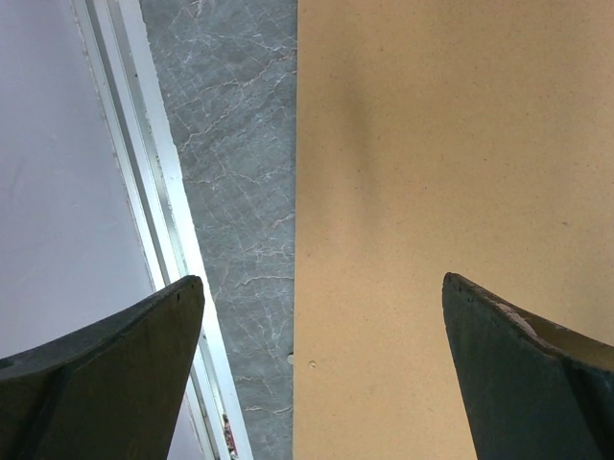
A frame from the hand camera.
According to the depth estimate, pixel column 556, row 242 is 22.3 centimetres from the camera.
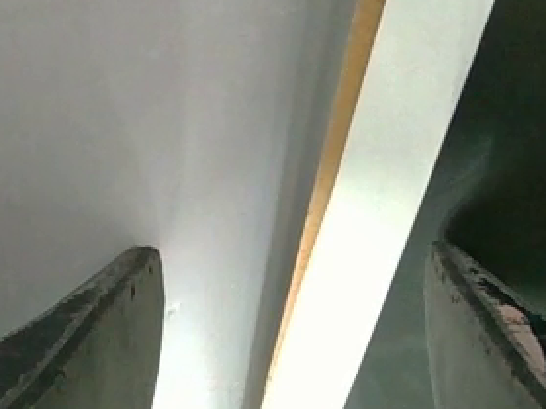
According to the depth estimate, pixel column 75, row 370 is 9.6 centimetres from the camera.
